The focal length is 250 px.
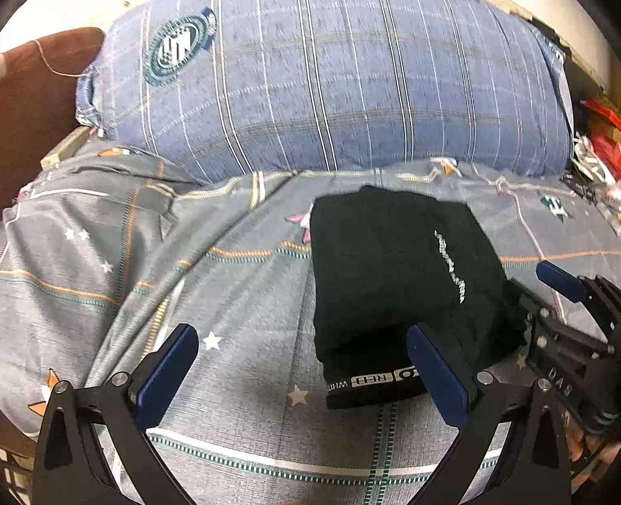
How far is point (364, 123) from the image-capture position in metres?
0.390

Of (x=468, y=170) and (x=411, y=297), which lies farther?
(x=468, y=170)

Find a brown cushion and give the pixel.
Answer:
(31,108)

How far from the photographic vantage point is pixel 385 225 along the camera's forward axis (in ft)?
0.703

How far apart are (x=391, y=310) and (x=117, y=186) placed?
1.337ft

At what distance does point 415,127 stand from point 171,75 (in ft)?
1.519

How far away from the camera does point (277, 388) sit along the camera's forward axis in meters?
0.177

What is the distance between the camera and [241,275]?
10.02 inches

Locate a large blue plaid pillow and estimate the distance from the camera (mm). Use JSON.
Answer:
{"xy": [334, 88], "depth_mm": 357}

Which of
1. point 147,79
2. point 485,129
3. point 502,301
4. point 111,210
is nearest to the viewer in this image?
point 502,301

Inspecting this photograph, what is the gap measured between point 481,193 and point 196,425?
47.5cm

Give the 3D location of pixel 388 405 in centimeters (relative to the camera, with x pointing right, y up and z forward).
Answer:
(6.2, -11.8, 16.1)

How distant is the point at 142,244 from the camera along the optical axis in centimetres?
30.1

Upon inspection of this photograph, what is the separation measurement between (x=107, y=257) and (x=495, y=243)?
491 millimetres

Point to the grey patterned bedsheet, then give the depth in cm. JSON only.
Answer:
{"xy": [241, 294], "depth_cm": 23.6}

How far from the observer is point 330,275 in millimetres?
191

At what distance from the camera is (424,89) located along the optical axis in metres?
0.356

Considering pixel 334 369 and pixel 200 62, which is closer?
pixel 334 369

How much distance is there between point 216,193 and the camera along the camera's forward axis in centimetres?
38.4

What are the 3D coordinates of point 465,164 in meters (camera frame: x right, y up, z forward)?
(0.323, 0.181, 0.423)
